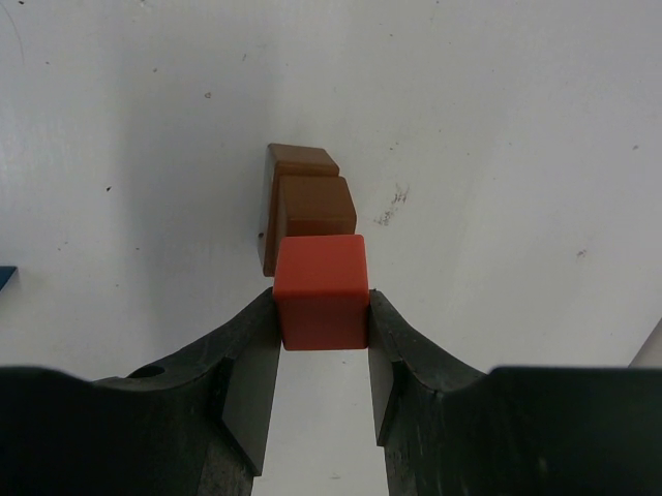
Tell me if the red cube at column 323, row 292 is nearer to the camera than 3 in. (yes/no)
no

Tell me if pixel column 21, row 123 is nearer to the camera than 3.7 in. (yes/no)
no

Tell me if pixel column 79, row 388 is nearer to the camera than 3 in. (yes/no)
yes

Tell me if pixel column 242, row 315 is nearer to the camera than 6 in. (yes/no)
yes

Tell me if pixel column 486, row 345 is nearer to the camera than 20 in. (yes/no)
yes

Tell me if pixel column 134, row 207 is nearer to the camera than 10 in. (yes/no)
yes

